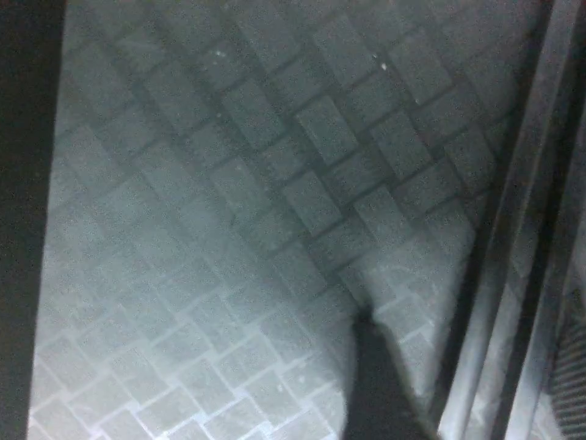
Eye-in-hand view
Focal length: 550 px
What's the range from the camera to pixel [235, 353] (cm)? 11.8 cm
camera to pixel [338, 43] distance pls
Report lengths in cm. 10.6 cm
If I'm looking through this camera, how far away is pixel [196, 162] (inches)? 4.3 in
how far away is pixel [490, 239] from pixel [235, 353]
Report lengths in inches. 2.3 in
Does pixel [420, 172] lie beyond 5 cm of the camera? Yes
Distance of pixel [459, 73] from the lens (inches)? 4.3 in
